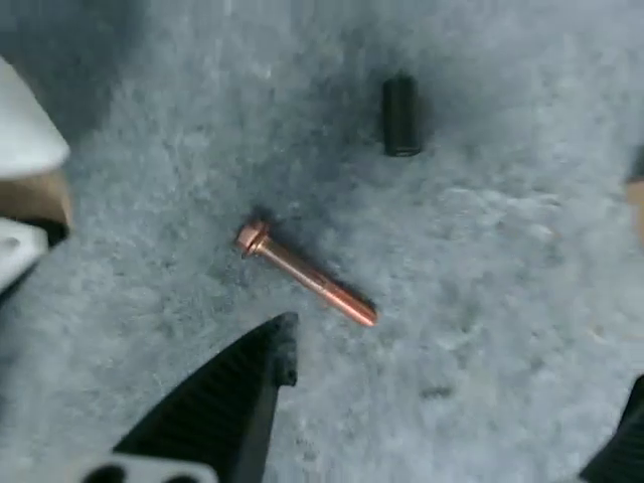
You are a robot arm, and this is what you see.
the black sleeve at (399, 117) z-depth: 21 centimeters
nearer the camera, the copper bolt at (305, 273) or the spot at pixel (578, 441): the copper bolt at (305, 273)
camera-to-spot at pixel (151, 333) distance: 20 centimeters
the spot at pixel (310, 296) distance to camera: 21 centimeters
Distance (the black sleeve at (399, 117), the copper bolt at (305, 273)): 8 centimeters
